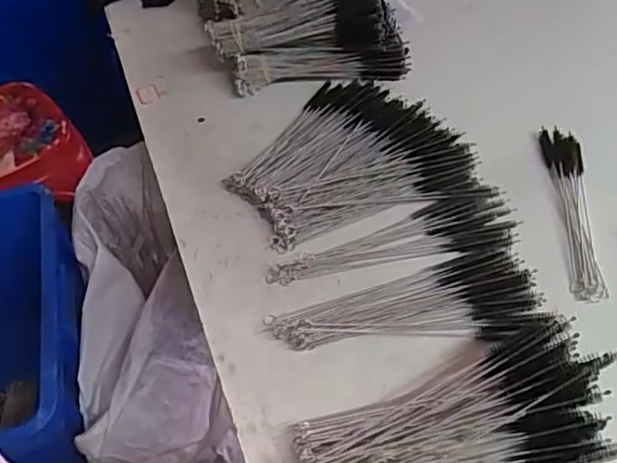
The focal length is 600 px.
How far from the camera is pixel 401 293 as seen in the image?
48.6 cm

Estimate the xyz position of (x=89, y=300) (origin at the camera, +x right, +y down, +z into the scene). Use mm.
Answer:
(-304, 96, 841)

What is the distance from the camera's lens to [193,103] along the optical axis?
27.95 inches

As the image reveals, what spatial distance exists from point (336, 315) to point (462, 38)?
57.8cm

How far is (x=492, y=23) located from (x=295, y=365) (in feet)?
2.119

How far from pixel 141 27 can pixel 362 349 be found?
624 mm

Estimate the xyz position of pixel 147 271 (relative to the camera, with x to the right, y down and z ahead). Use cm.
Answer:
(-23.7, 6.0, 89.2)

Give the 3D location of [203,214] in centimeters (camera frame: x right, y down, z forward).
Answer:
(-10.2, -1.6, 58.6)

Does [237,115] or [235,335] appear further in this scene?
[237,115]

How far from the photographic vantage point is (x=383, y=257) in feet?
1.702

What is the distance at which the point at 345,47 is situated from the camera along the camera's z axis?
669 millimetres

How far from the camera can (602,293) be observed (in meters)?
0.468

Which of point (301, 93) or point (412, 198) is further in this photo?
point (301, 93)

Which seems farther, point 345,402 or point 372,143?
point 372,143

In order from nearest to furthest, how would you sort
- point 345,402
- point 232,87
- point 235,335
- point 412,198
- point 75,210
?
point 345,402 < point 235,335 < point 412,198 < point 232,87 < point 75,210

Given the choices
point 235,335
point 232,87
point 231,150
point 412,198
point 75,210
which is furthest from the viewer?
point 75,210

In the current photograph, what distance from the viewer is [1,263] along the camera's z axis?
37.60 inches

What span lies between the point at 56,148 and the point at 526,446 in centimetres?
94.0

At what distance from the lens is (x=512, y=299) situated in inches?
18.25

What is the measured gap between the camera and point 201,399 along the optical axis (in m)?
0.785

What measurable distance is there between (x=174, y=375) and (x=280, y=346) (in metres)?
0.330

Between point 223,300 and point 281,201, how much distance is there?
10.9cm

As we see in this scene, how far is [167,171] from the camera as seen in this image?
636 mm
